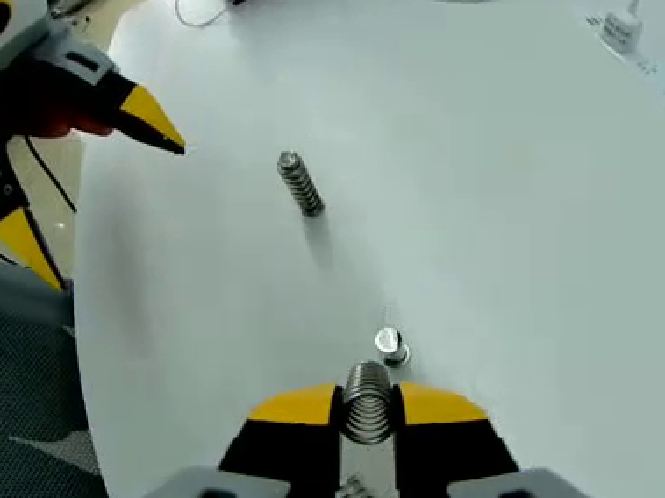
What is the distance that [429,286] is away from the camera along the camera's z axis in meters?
0.22

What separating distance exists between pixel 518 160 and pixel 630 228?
9.9 cm

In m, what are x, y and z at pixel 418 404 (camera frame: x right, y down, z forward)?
(0.022, 0.042, 0.091)

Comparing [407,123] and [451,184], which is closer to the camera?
[451,184]

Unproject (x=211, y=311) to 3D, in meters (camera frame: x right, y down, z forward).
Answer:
(-0.082, 0.043, 0.239)

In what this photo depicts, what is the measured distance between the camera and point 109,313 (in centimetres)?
25.7

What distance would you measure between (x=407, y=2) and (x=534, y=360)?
0.37m

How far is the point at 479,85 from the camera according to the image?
267 millimetres

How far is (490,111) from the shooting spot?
0.834 ft

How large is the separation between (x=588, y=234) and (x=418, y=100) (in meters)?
0.17

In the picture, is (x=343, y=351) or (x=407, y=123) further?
(x=407, y=123)

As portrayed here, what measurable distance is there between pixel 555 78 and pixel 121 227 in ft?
1.32

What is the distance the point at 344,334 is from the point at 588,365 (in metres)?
0.15

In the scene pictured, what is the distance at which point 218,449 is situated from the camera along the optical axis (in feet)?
0.66

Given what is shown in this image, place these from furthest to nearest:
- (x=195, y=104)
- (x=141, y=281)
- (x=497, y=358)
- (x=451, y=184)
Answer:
(x=195, y=104) > (x=141, y=281) > (x=451, y=184) > (x=497, y=358)

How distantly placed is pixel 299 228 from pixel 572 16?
1.225 feet

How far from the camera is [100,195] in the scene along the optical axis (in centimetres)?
31.1

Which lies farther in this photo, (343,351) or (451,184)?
(451,184)

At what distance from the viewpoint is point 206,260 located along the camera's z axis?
256 mm

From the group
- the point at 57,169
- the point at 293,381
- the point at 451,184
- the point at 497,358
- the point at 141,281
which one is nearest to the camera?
the point at 497,358

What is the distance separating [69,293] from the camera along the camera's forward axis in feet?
0.91

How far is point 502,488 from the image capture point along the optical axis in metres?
0.05

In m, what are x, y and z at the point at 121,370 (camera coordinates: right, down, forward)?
(-0.159, 0.094, 0.235)
